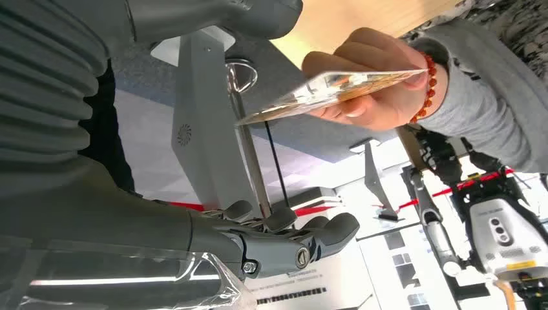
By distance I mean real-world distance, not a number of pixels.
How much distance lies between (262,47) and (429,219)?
1436 mm

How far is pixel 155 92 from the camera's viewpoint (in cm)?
166.4

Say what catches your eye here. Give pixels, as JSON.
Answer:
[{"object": "card", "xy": [329, 93]}]

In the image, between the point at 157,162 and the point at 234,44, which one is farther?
the point at 157,162

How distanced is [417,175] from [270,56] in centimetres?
125.3

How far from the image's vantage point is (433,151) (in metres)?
1.744

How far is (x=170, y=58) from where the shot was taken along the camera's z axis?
55.03 inches

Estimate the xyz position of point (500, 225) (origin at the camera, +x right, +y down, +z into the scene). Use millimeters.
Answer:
(1169, 346, 1417)

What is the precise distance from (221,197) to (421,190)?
1.398 meters

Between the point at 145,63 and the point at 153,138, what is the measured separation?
852 mm

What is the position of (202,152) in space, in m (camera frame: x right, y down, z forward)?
(-0.272, -0.025, 1.073)

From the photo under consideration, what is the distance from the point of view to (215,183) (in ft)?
3.355

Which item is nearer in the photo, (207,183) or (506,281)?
(207,183)

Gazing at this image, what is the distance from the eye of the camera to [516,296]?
4.485 ft

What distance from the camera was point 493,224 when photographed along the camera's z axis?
1.439m

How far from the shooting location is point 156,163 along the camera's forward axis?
261.7 cm

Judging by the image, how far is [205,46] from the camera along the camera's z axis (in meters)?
1.318

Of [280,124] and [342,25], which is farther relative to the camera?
[280,124]
